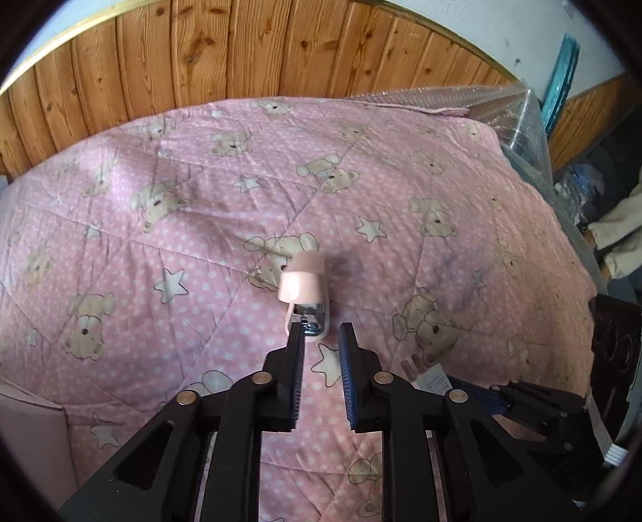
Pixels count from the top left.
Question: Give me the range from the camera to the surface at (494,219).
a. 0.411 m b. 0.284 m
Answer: b.

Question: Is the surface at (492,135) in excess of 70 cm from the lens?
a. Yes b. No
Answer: b.

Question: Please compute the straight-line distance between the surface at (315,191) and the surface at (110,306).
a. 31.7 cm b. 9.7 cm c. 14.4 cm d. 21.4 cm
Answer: d.

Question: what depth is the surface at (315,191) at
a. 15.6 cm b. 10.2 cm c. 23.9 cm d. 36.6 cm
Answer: c.

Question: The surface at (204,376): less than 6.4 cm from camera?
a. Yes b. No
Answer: b.

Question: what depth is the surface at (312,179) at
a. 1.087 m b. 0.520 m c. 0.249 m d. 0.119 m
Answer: c.

